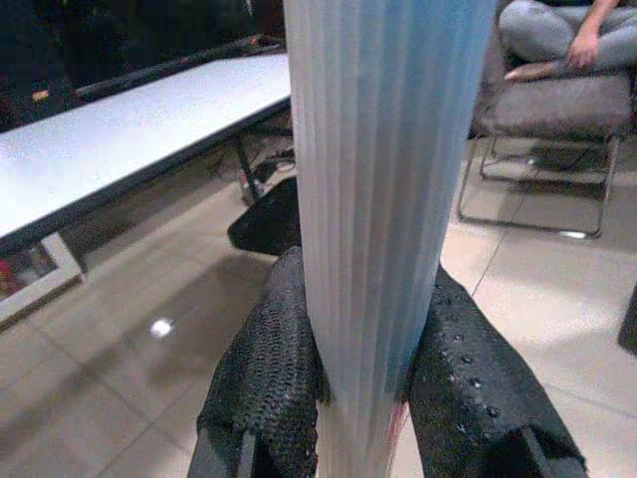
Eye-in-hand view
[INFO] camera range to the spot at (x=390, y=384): 7.2 cm.
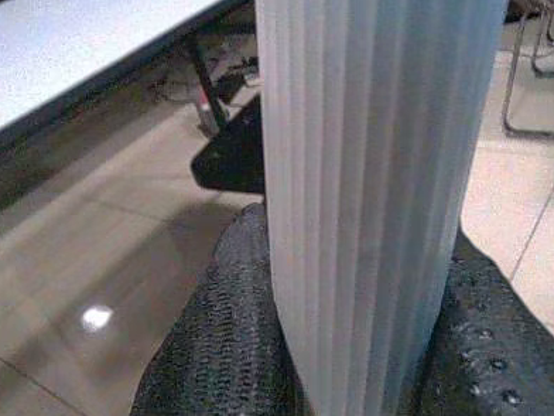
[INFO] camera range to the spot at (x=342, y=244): 5.8 cm.
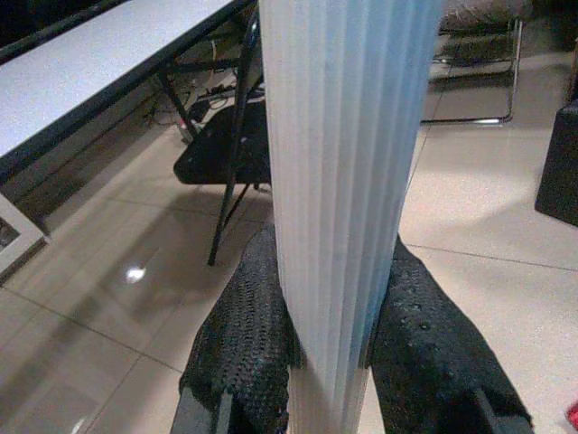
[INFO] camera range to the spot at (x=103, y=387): 94.6 cm.
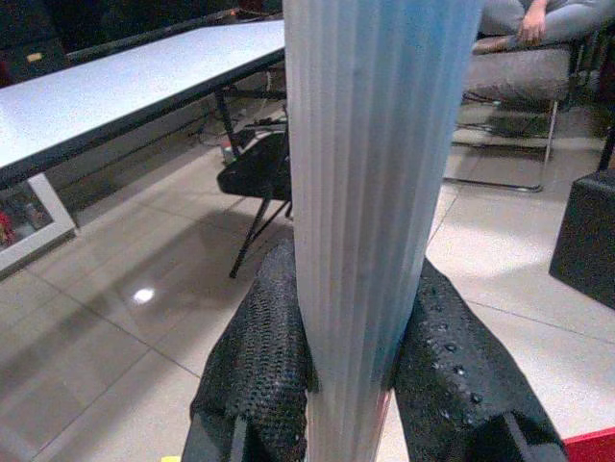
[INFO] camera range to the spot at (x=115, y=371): 103.9 cm.
